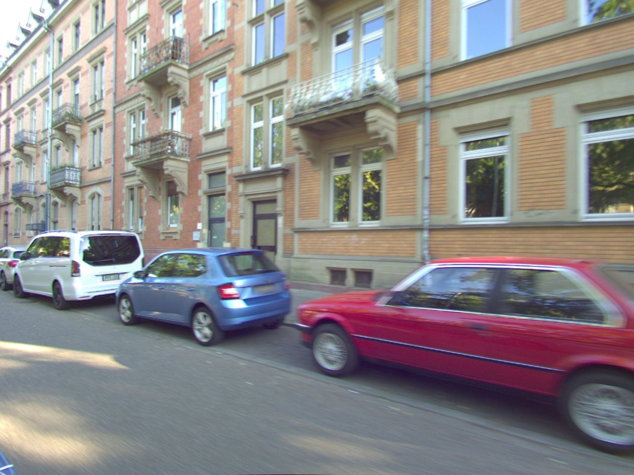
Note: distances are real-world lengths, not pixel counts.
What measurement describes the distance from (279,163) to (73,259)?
6663 millimetres

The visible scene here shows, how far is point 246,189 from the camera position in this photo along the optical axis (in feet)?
43.8

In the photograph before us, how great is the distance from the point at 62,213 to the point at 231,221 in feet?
54.3

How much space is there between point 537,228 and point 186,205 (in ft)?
40.1

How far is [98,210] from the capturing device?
21136 millimetres

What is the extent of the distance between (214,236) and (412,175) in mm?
8554

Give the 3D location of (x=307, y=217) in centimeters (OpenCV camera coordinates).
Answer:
(-28, -56, 1160)

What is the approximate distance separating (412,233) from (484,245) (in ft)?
5.18

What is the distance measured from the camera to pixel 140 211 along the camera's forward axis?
18177mm

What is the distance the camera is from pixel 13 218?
99.8 ft

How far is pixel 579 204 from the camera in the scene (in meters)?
7.86

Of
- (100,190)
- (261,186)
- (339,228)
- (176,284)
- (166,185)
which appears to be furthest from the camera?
(100,190)

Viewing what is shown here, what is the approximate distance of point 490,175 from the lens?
13.5 metres

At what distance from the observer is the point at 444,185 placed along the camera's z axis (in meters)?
9.35

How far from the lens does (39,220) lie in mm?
26519

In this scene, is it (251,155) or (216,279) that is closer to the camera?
(216,279)

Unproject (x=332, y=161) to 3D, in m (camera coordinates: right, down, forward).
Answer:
(0.42, -2.12, 11.44)

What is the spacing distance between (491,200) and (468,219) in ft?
11.5

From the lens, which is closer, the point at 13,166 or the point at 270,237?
the point at 270,237

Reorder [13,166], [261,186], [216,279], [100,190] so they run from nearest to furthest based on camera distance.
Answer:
[216,279] < [261,186] < [100,190] < [13,166]

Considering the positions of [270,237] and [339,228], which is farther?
[270,237]

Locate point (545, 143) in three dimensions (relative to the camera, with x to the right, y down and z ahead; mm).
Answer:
(4481, -1795, 8159)

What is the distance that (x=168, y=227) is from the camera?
16.9m
